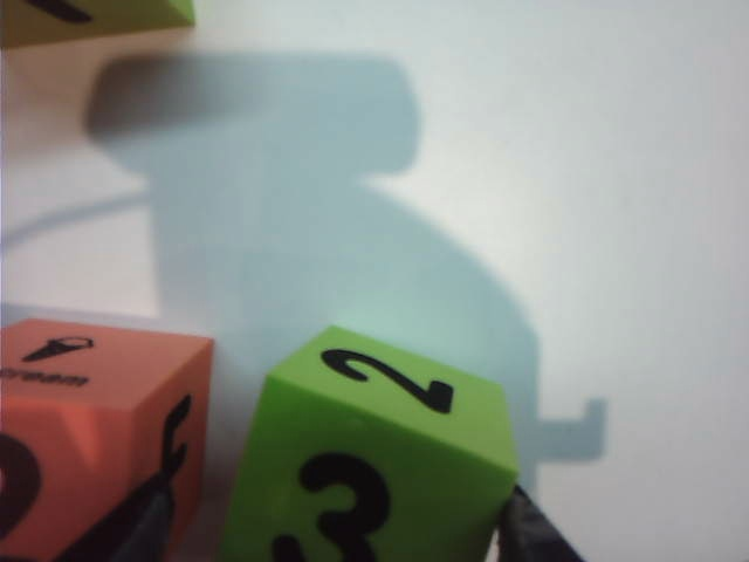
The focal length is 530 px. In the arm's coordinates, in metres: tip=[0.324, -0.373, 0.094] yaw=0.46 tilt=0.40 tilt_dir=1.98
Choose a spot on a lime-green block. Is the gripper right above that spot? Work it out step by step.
Lime-green block: pixel (369, 470)
Going straight down, the gripper lands at: (333, 489)
Gap right in the image: about 0.006 m
Gap up in the image: about 0.004 m
Image right, in the arm's axes = (cos(yaw), sin(yaw)) = (cos(0.46), sin(0.46)) = (0.896, 0.444)
Image up, in the arm's axes = (-sin(yaw), cos(yaw)) = (-0.444, 0.896)
Move = gap right * image right + gap up * image up = 0.006 * (0.896, 0.444) + 0.004 * (-0.444, 0.896) = (0.004, 0.006) m
New position = tip + move = (0.324, -0.373) + (0.004, 0.006) = (0.328, -0.367) m
Distance to move = sqrt(0.004^2 + 0.006^2) = 0.007 m
Lined up (within 0.02 m)? 0.007 < 0.02, so yes
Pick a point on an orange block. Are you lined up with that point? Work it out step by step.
Orange block: pixel (88, 439)
Going straight down, the gripper lands at: (333, 489)
Gap right in the image: about -0.043 m
Gap up in the image: about 0.009 m
Image right, in the arm's axes = (cos(yaw), sin(yaw)) = (cos(0.46), sin(0.46)) = (0.896, 0.444)
Image up, in the arm's axes = (-sin(yaw), cos(yaw)) = (-0.444, 0.896)
Move = gap right * image right + gap up * image up = -0.043 * (0.896, 0.444) + 0.009 * (-0.444, 0.896) = (-0.043, -0.011) m
New position = tip + move = (0.324, -0.373) + (-0.043, -0.011) = (0.281, -0.384) m
Distance to move = sqrt((-0.043)^2 + (-0.011)^2) = 0.044 m
Lined up (within 0.02 m)? 0.044 >= 0.02, so no
